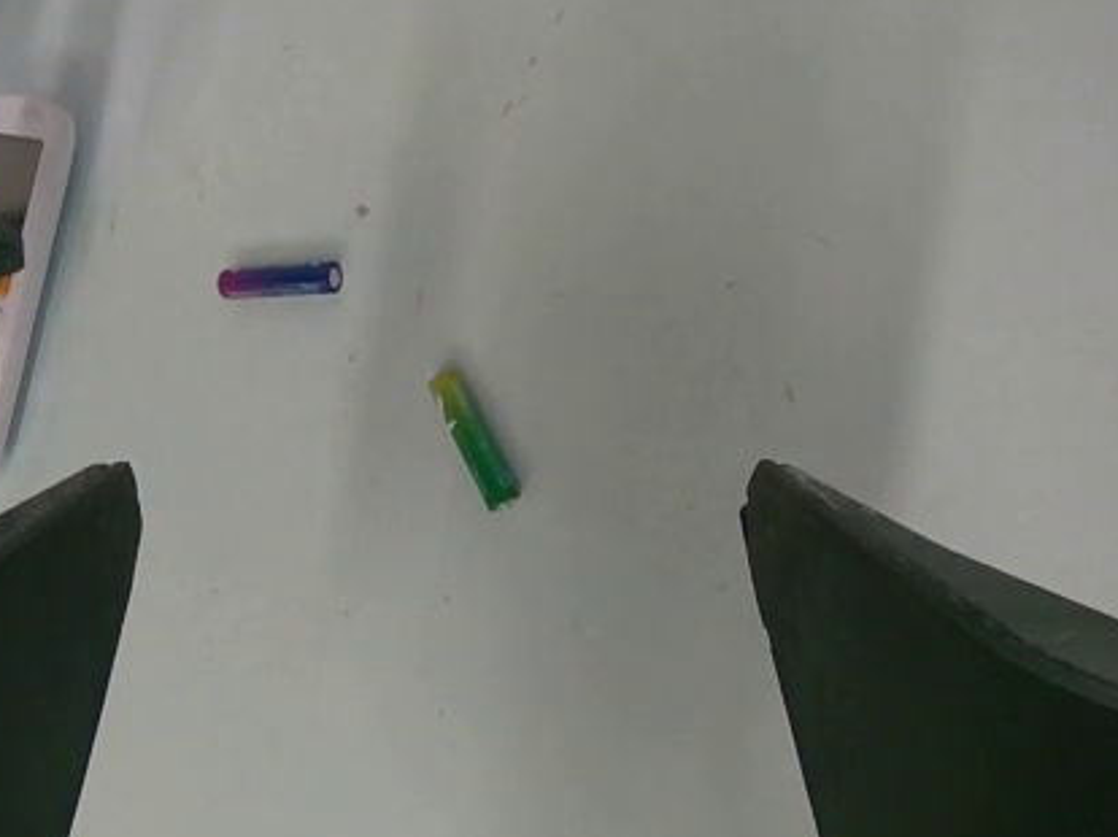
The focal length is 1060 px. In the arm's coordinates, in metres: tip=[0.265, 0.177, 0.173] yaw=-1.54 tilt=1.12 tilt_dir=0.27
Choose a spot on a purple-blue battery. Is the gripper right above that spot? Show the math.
Purple-blue battery: at (252, 279)
Going straight down, the gripper lands at: (696, 516)
Gap right in the image ≈ -0.140 m
Gap up in the image ≈ 0.080 m
Image right, in the arm's axes = (cos(yaw), sin(yaw)) = (cos(-1.54), sin(-1.54)) = (0.031, -1.000)
Image up, in the arm's axes = (-sin(yaw), cos(yaw)) = (1.000, 0.031)
Move = gap right · image right + gap up · image up = -0.140 · (0.031, -1.000) + 0.080 · (1.000, 0.031) = (0.076, 0.142) m
New position = tip + move = (0.265, 0.177) + (0.076, 0.142) = (0.341, 0.319) m
Distance to move = √(0.076² + 0.142²) = 0.161 m
Lined up (within 0.02 m)? 0.161 ≥ 0.02, so no
